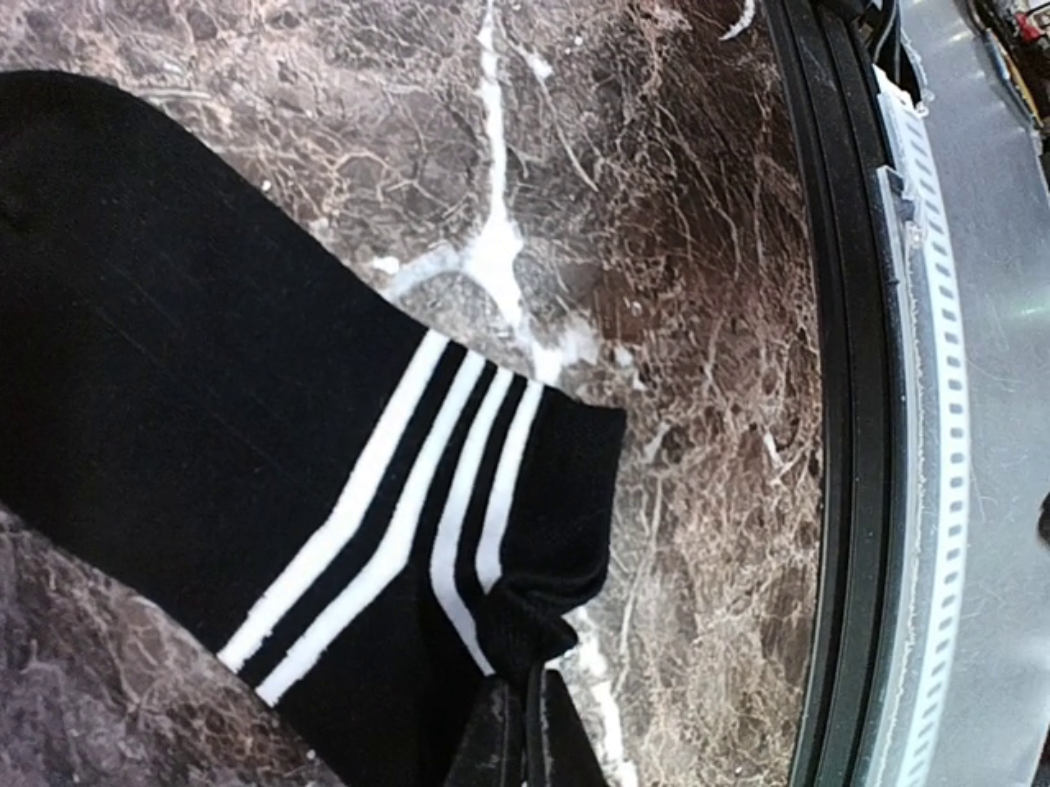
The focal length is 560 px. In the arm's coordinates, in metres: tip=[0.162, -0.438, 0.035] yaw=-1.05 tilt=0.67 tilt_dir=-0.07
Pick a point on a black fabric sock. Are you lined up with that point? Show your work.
Black fabric sock: at (202, 376)
Where the gripper would land, going straight down: (488, 660)
Offset right in the picture ≈ -0.054 m
Offset up in the picture ≈ 0.056 m
Picture right, in the arm's axes = (cos(yaw), sin(yaw)) = (cos(-1.05), sin(-1.05)) = (0.498, -0.867)
Picture up, in the arm's axes = (-sin(yaw), cos(yaw)) = (0.867, 0.498)
Move = offset right · picture right + offset up · picture up = -0.054 · (0.498, -0.867) + 0.056 · (0.867, 0.498) = (0.022, 0.075) m
Goal = tip + move = (0.162, -0.438) + (0.022, 0.075) = (0.184, -0.363) m
Length of the move = √(0.022² + 0.075²) = 0.078 m
Lined up (within 0.02 m)? 0.078 ≥ 0.02, so no
